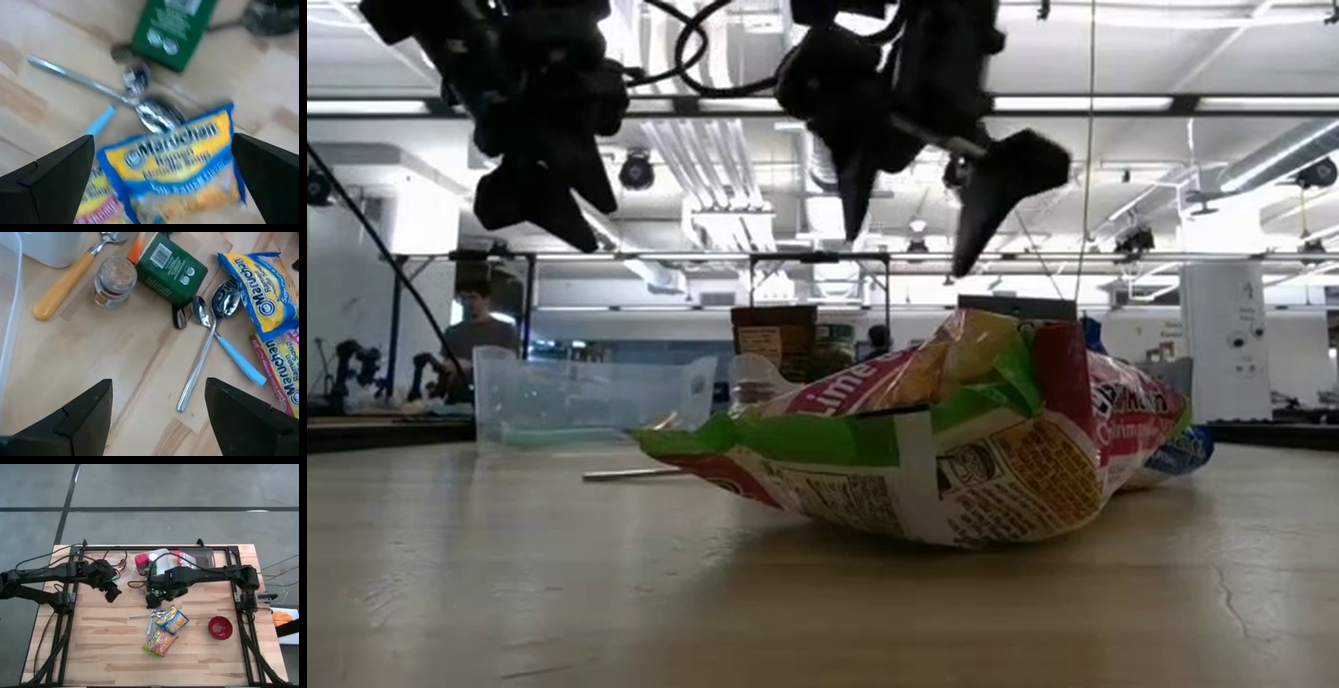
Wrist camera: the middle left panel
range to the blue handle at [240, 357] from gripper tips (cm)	24.5
